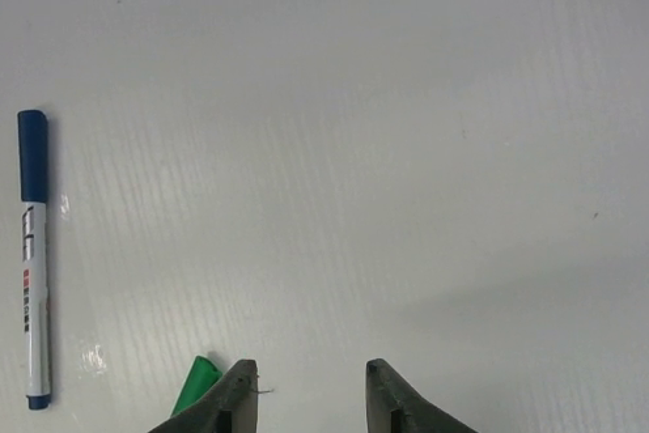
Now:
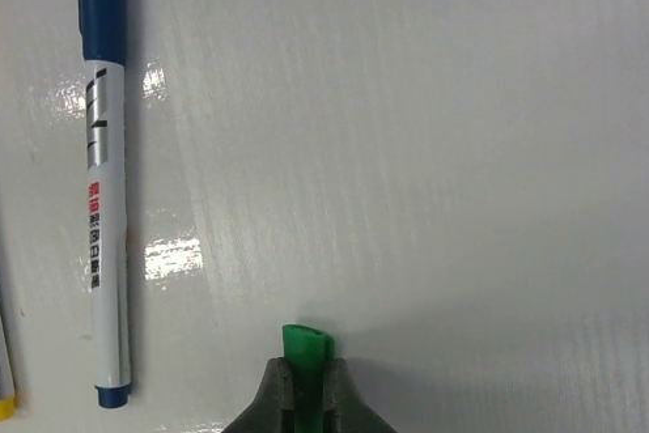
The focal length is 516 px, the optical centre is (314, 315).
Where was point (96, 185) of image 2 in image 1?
[27, 270]
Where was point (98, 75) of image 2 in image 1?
[29, 209]
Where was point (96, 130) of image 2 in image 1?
[27, 239]
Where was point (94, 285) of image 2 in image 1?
[26, 331]
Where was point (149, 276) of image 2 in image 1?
[62, 325]
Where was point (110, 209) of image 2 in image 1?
[35, 285]
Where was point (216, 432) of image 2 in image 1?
[103, 424]
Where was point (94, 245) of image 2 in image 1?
[26, 306]
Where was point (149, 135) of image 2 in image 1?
[61, 241]
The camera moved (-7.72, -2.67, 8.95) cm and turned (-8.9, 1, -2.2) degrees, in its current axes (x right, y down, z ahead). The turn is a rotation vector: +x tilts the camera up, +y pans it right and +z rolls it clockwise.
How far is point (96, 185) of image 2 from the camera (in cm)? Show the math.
Match in image 1: (27, 270)
Lens distortion: small
Corrected for the turn = (27, 270) rotated by (8.9, -1, 2.2) degrees = (10, 175)
Shift in x = 10 - 96 = -86 px
Pixels from centre = 10 - 314 = -304 px
Depth = (focal length * move right - pixels from centre * move ahead) / shift = (516 * (-7.72) - (-304) * 8.95) / (-86) = (-3983.52 - (-2720.8)) / (-86) = -1262.72 / (-86) = 14.7 cm
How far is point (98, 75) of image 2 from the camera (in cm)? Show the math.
Match in image 1: (29, 209)
Lens distortion: small
Corrected for the turn = (29, 209) rotated by (8.9, -1, 2.2) degrees = (9, 108)
Shift in x = 9 - 98 = -89 px
Pixels from centre = 9 - 314 = -305 px
Depth = (focal length * move right - pixels from centre * move ahead) / shift = (516 * (-7.72) - (-305) * 8.95) / (-89) = (-3983.52 - (-2729.75)) / (-89) = -1253.77 / (-89) = 14.1 cm
